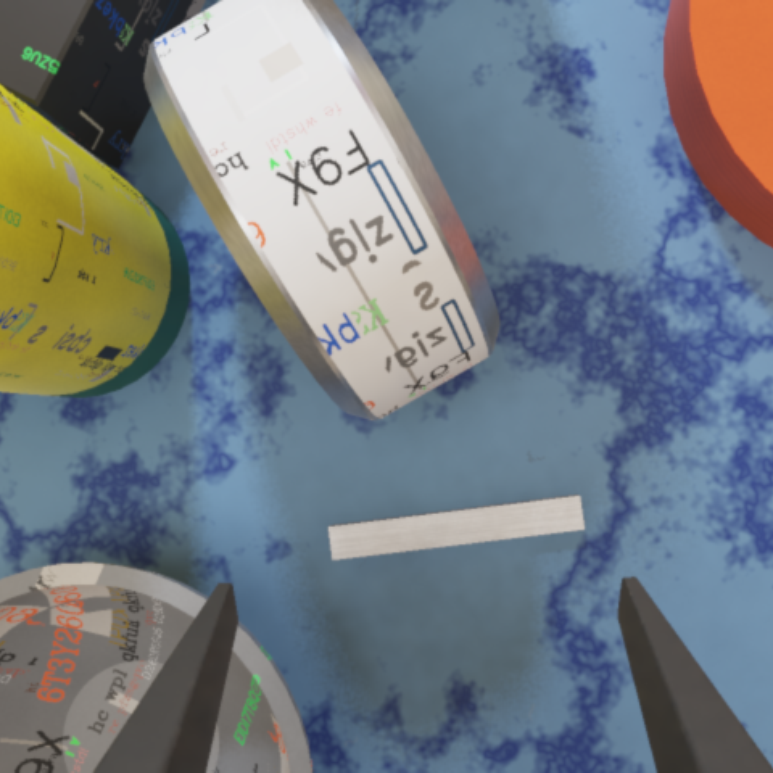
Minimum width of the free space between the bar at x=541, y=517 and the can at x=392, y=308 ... 0.03 meters
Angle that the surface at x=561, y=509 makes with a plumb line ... 90 degrees
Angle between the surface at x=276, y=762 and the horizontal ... 54 degrees
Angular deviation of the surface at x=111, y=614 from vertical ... 42 degrees
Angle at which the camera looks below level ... 84 degrees
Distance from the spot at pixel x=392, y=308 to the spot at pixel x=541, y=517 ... 0.09 meters
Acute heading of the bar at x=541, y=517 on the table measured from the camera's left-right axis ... 7 degrees
